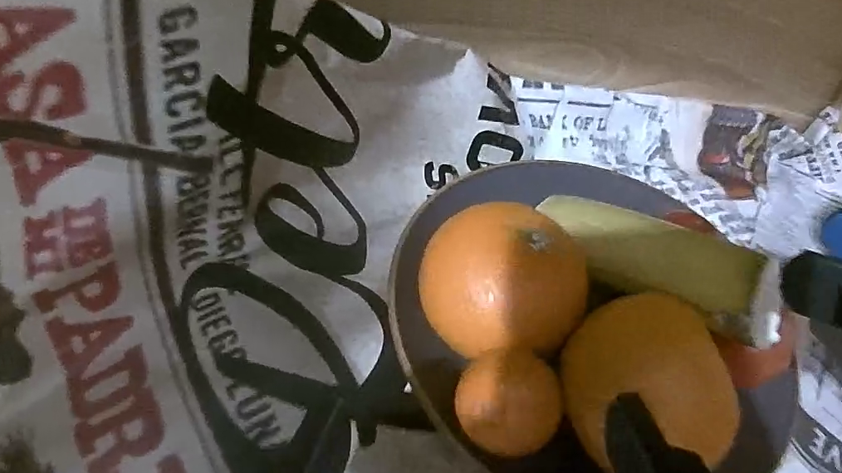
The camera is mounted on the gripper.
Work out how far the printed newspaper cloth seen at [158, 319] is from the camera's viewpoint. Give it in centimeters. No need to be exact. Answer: 18
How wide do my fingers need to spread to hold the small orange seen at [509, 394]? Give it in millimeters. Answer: 33
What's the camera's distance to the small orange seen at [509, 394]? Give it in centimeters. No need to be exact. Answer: 15
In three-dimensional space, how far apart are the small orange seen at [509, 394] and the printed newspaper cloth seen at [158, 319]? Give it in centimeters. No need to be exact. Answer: 14
